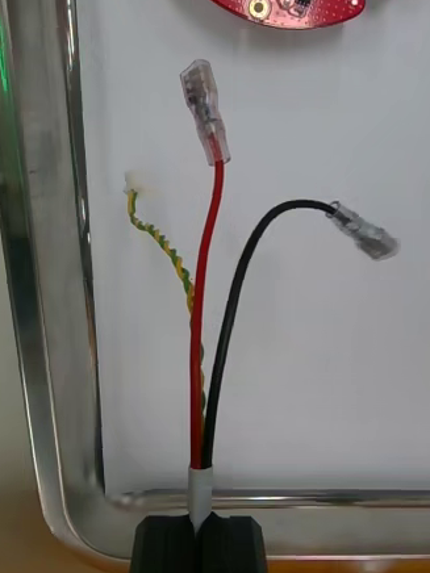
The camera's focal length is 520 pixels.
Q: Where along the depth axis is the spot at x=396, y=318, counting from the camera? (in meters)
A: 0.216 meters
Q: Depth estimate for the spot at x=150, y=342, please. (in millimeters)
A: 218 millimeters
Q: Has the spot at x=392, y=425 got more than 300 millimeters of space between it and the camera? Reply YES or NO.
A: NO
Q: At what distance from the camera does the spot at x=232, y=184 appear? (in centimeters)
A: 19.7 centimeters
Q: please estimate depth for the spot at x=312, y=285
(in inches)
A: 8.3 inches
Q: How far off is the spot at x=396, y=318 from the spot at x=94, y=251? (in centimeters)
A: 12.6 centimeters
